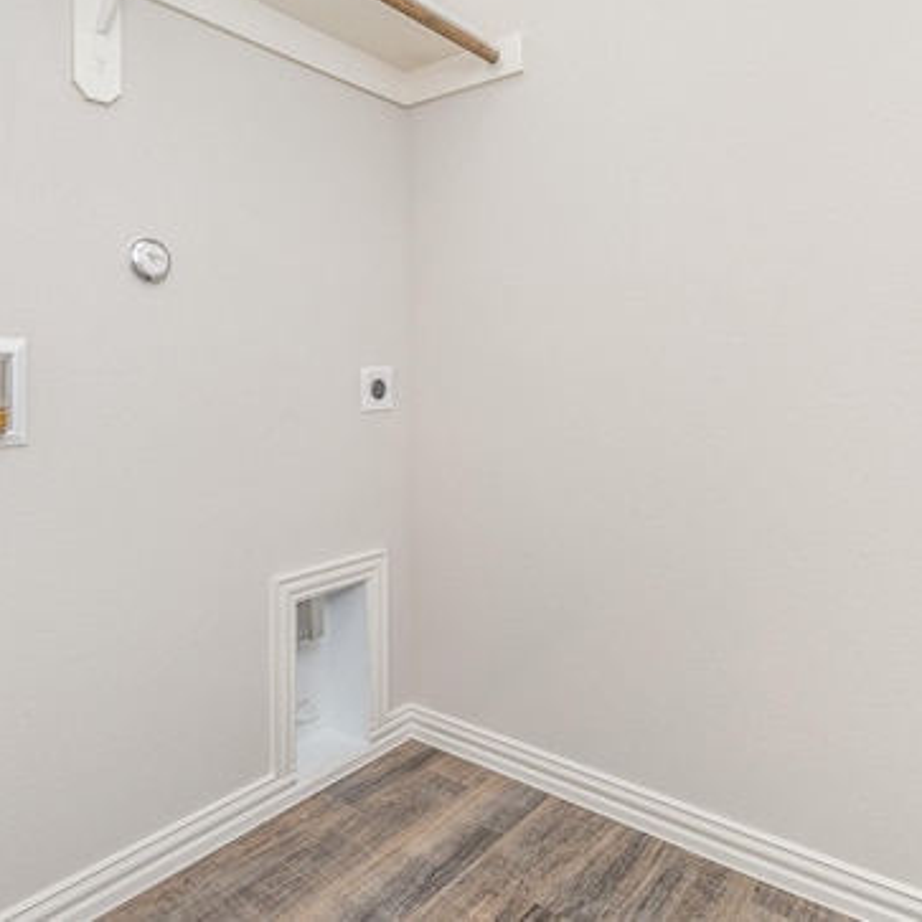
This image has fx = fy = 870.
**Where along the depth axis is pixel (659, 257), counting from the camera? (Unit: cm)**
147.3

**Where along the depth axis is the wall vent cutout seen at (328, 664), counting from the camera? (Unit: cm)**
181.8

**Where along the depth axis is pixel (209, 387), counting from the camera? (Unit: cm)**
144.7

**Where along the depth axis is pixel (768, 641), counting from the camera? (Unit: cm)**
137.0

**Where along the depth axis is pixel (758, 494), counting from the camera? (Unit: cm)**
137.1

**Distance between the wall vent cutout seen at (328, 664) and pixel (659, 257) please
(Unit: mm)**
1050

